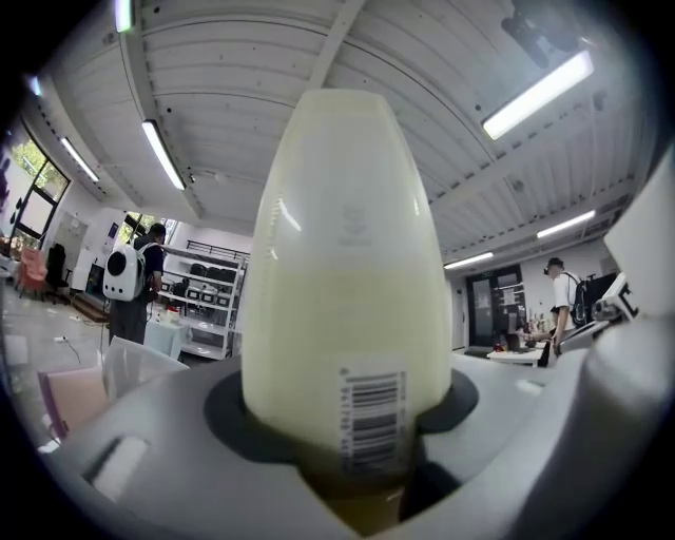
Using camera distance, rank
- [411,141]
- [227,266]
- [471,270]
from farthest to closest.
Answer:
[471,270] → [227,266] → [411,141]

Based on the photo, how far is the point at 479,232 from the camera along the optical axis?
2685mm

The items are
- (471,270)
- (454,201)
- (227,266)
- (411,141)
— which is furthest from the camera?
(471,270)

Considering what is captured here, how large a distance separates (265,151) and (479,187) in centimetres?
269.6

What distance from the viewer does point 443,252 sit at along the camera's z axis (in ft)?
12.47

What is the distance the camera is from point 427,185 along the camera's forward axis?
1887 mm

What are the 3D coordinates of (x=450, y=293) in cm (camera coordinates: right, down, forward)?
(321.7, 77.4, 411.0)

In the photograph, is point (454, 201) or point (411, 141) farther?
point (454, 201)

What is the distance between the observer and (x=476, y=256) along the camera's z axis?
282.3cm

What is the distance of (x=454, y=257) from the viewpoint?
3.69 metres

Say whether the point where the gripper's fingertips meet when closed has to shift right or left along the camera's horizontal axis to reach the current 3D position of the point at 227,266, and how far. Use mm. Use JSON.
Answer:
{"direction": "left", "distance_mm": 2282}

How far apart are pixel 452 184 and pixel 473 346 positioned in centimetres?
524.3

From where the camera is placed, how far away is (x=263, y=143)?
150.7 cm

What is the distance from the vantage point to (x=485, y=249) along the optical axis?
2919 millimetres

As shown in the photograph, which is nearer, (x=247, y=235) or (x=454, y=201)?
(x=454, y=201)

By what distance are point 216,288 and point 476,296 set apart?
711.8cm

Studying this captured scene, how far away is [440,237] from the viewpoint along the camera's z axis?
3.16 meters

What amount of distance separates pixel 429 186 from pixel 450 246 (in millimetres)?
2199

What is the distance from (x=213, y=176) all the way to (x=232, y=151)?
2.337 feet

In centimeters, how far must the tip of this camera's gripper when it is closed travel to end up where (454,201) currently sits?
249.8

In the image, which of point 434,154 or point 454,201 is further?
point 454,201

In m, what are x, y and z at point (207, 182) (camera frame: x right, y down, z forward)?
(-2.276, -1.438, 2.037)

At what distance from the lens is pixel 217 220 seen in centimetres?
301.8

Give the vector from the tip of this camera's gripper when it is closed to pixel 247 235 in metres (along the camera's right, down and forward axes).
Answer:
(-2.109, -0.765, 3.115)

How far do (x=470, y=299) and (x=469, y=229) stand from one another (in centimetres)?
318.6

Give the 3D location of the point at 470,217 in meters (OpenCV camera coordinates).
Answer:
(2.339, -0.899, 2.339)
